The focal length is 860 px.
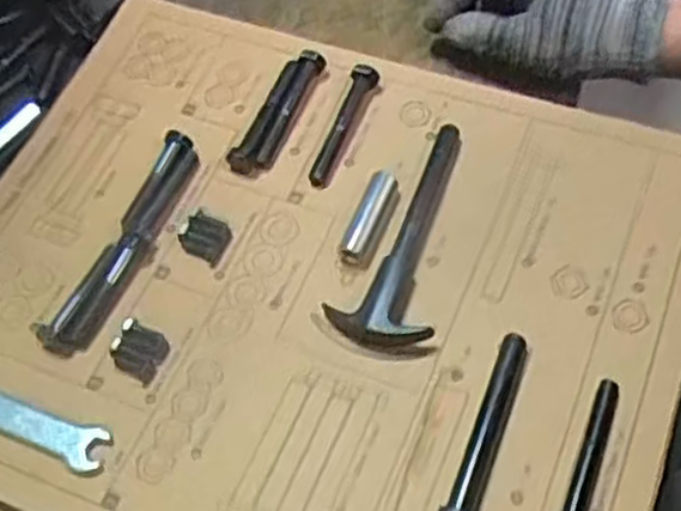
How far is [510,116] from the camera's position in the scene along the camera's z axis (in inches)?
17.69

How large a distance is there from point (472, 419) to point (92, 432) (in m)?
0.171

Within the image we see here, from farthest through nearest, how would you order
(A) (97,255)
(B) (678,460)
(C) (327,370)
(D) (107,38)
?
(D) (107,38) > (A) (97,255) > (C) (327,370) > (B) (678,460)

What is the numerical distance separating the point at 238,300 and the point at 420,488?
0.417 feet

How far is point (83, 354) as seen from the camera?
0.417 meters

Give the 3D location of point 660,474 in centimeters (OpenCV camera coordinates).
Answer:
(14.0, 9.6, 36.7)

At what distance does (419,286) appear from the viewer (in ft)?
1.373

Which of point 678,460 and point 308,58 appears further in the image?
point 308,58

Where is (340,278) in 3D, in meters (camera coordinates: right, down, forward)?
(0.000, 0.011, 0.424)

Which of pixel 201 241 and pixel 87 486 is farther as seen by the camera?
pixel 201 241

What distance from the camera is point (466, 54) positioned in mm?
480

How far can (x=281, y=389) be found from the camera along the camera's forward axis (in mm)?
400

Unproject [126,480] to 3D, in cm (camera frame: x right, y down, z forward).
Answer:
(-9.4, 9.9, 38.6)

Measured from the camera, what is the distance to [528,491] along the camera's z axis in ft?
1.205

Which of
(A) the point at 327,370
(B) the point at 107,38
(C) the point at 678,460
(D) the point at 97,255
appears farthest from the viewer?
(B) the point at 107,38

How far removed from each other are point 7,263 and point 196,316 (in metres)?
0.101

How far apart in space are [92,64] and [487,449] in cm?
30.6

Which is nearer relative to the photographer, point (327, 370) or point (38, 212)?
point (327, 370)

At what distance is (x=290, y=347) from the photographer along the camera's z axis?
1.349ft

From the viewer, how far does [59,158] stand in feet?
1.534

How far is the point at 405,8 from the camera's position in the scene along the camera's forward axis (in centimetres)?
52.5

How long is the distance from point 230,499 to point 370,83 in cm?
22.3

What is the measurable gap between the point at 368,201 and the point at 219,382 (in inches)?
4.49
